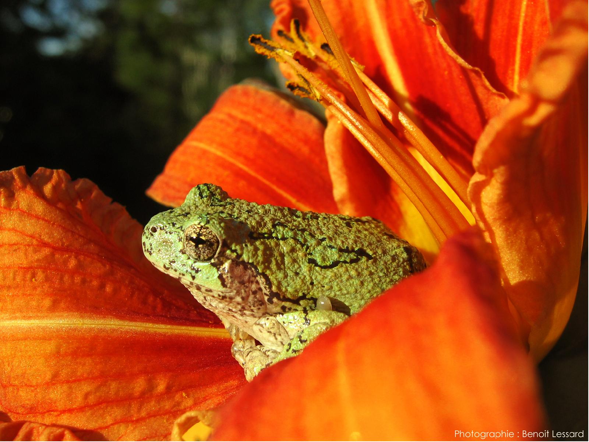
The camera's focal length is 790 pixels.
Q: Could you tell me how long the frog located at column 276, row 269 is in the real world in cm? Round it.
A: About 4 centimeters.
Q: distance from camera to the stamen located at column 380, row 150 in cm? Round it.
A: About 11 centimeters.
Q: Tell me the distance from the viewpoint to the frog located at column 276, row 269. Measure in cm. Round it.
A: About 11 centimeters.
